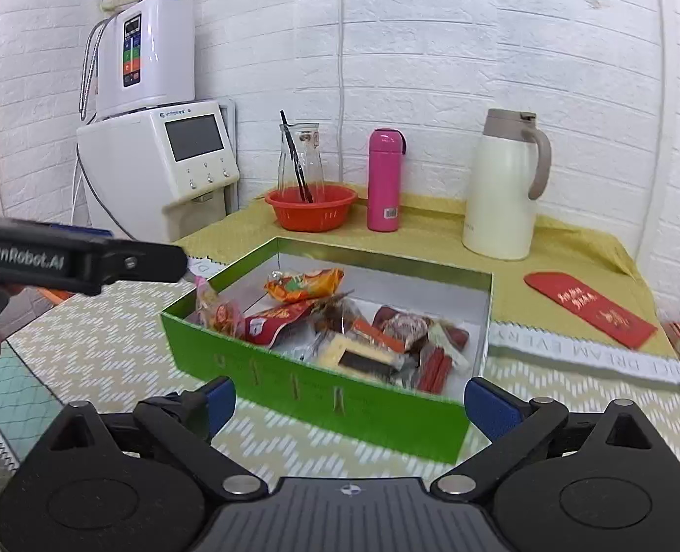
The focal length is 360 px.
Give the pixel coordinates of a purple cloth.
The camera can't see the purple cloth from here.

Check whether the camera can see a green box. Return a boolean.
True

distance from camera to point [230, 110]? (in millimeters)
That's 845 millimeters.

Find a red pouch. Give the pixel, then the depth in millimeters.
[272, 321], 317 millimeters

Find the yellow-and-black bar and give the pixel.
[356, 357]

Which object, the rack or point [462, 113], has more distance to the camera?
The camera can't see the rack from here.

At which pixel can you see an orange packet, and how far away, in millimeters?
[304, 284], 405 millimeters

the depth at point [331, 11]? (in millimeters)
About 651 millimeters.

